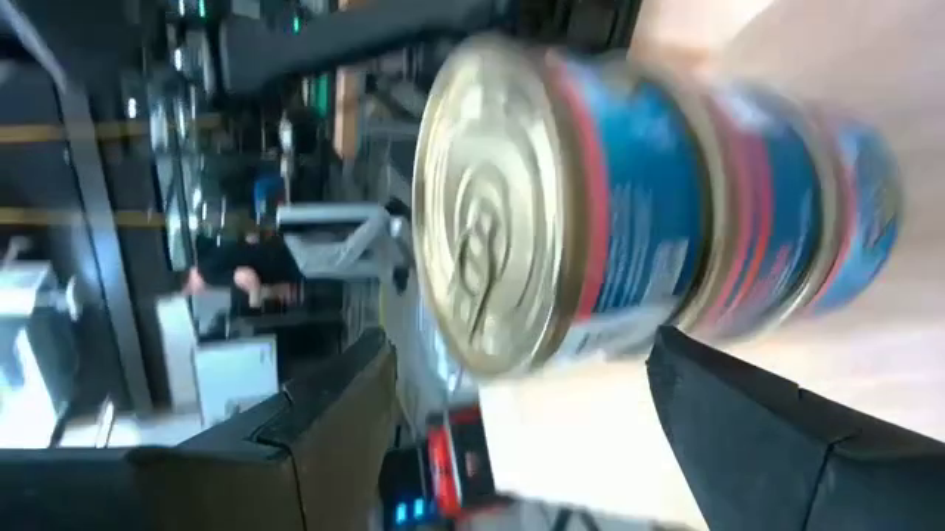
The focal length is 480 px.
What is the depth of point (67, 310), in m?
3.749
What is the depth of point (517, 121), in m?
0.106
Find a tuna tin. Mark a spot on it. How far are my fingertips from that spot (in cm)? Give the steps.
Where the fingertips would meet: pixel (521, 353), depth ≈ 11.0 cm
Tuna tin: pixel (563, 205), depth ≈ 9.5 cm
Ahead = object depth - fingertip depth = 9.5 - 11.0 = -1.5 cm
Right of the fingertips ≈ 0.7 cm
Down from the fingertips ≈ -3.2 cm
Total distance = √(ahead² + right² + down²) = √((-1.5)² + 0.7² + (-3.2)²) = 3.6 cm
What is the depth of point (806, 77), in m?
0.162
